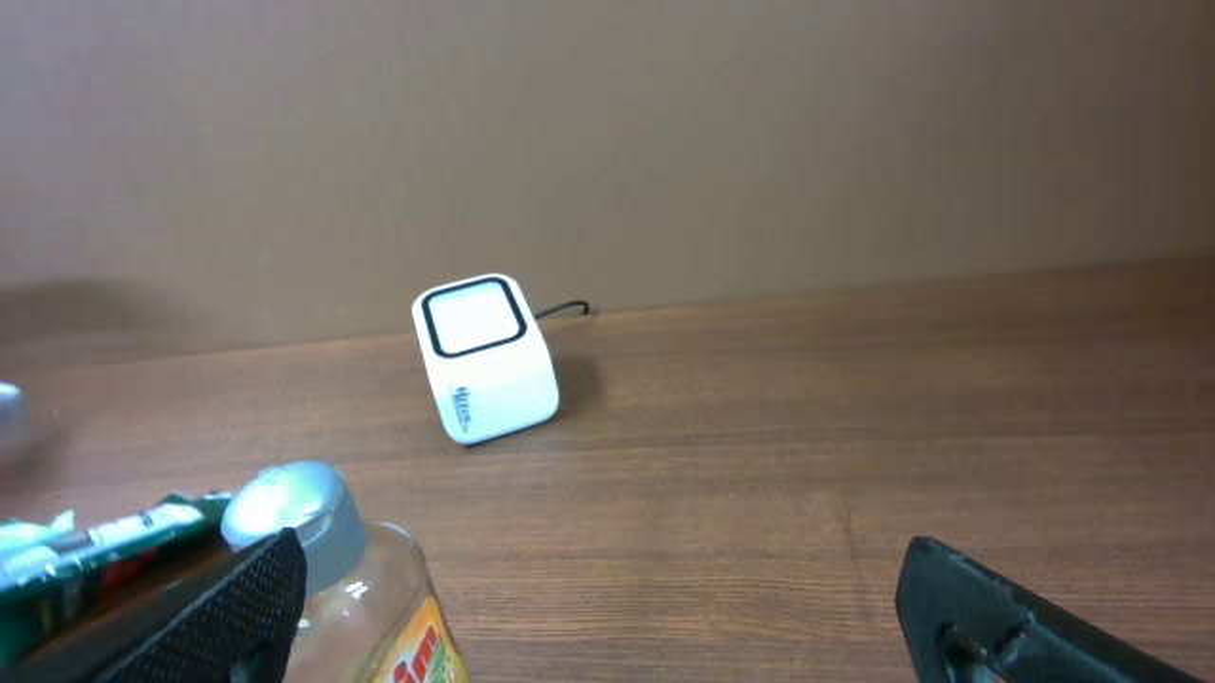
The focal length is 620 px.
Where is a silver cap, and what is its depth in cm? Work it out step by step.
Pixel: (297, 496)
Edge pixels: (246, 485), (362, 555)
Span in the image = sqrt((362 - 246)**2 + (555 - 485)**2) = 135 px
Real span ~ 3.6 cm
Distance = focal length * real span / span in the image = 620 * 3.6 / 135 = 16.5 cm
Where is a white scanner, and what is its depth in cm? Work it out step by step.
Pixel: (486, 359)
Edge pixels: (427, 374), (541, 339)
Span in the image = sqrt((541 - 427)**2 + (374 - 339)**2) = 119 px
Real span ~ 8.8 cm
Distance = focal length * real span / span in the image = 620 * 8.8 / 119 = 45.8 cm
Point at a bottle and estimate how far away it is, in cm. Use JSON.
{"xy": [373, 636], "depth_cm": 16.9}
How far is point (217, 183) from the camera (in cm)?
61.7
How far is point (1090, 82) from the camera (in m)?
0.490
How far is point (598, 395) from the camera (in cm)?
49.4
